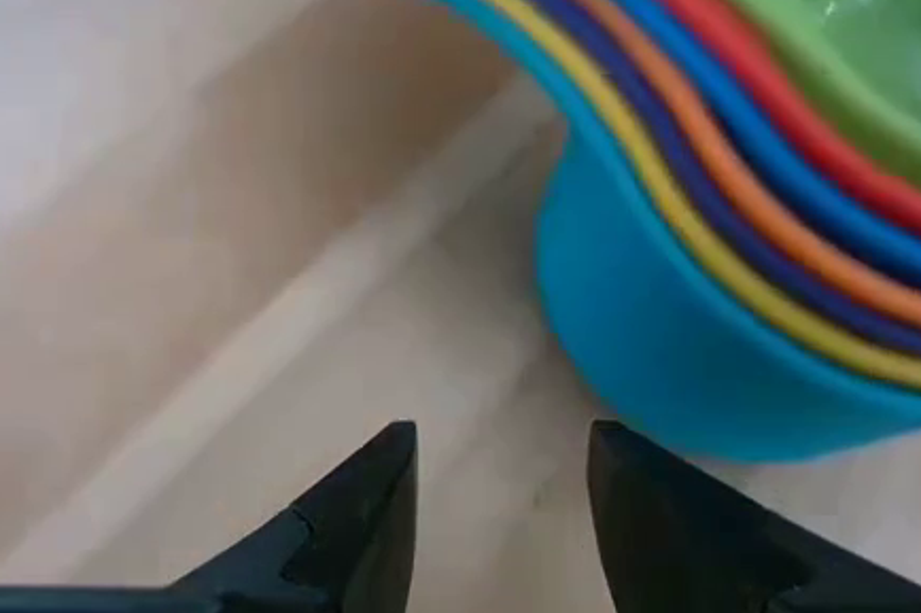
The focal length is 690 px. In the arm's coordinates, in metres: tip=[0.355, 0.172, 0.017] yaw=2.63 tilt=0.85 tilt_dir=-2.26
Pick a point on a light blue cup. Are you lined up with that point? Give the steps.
Light blue cup: pixel (697, 372)
Spot straight below the gripper: (471, 479)
Offset right in the image ≈ 0.027 m
Offset up in the image ≈ 0.008 m
Image right, in the arm's axes = (cos(yaw), sin(yaw)) = (cos(2.63), sin(2.63)) = (-0.872, 0.490)
Image up, in the arm's axes = (-sin(yaw), cos(yaw)) = (-0.490, -0.872)
Move = offset right × image right + offset up × image up = 0.027 × (-0.872, 0.490) + 0.008 × (-0.490, -0.872) = (-0.027, 0.006) m
Goal = tip + move = (0.355, 0.172) + (-0.027, 0.006) = (0.328, 0.178) m
Length of the move = √((-0.027)² + 0.006²) = 0.028 m
Lined up (within 0.02 m)? 0.028 ≥ 0.02, so no
